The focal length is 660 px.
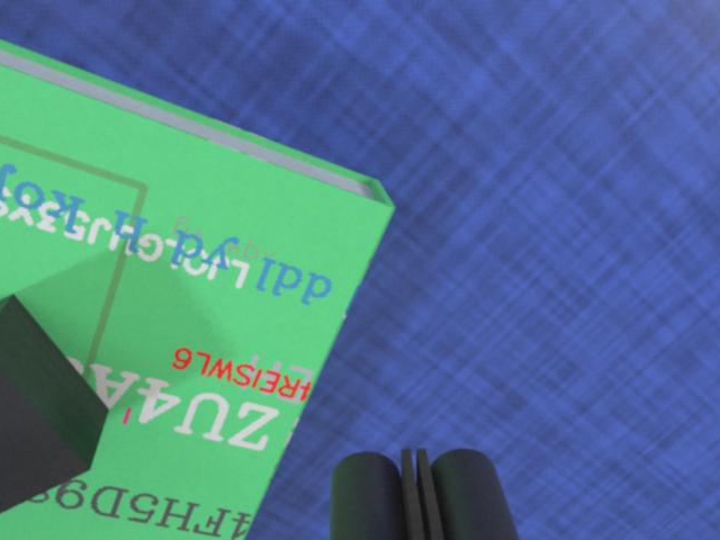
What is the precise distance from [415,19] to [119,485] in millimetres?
139

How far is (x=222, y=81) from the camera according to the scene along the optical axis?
0.510ft

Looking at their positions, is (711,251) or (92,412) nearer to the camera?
(92,412)

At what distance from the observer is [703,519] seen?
0.25 m

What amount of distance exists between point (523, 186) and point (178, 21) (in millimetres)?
96

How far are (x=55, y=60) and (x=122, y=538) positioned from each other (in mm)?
125

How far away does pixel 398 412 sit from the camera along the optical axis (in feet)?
0.67

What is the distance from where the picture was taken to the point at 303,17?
0.499ft

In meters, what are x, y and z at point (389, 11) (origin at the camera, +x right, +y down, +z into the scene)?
(0.007, -0.061, 0.155)

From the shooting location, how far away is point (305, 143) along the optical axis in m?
0.17

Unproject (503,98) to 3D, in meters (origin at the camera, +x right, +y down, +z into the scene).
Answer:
(0.036, -0.044, 0.167)

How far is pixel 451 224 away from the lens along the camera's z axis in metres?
0.18

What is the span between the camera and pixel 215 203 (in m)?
0.14

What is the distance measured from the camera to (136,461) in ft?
0.56

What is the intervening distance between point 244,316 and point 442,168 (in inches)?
2.52

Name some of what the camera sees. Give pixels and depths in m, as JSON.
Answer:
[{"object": "book", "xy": [117, 267], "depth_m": 0.147}]

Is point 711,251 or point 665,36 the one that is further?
point 711,251

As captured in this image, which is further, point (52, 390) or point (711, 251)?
point (711, 251)
